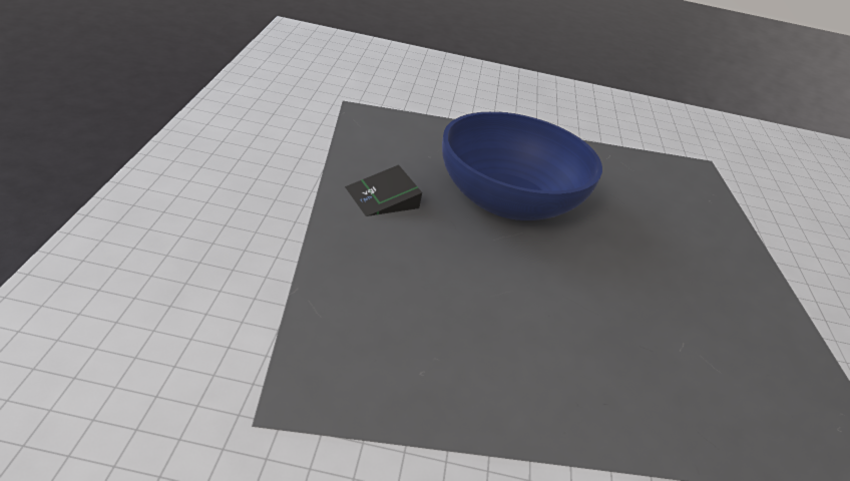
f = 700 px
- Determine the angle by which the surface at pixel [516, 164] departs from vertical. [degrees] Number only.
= 51
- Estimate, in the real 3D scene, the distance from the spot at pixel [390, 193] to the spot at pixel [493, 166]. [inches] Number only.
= 4.7
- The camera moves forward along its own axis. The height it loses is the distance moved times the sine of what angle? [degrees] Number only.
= 35
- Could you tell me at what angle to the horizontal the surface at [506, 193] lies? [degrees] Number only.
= 83
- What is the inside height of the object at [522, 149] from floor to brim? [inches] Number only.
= 1.8
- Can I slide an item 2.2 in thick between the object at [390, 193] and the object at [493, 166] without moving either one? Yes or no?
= no
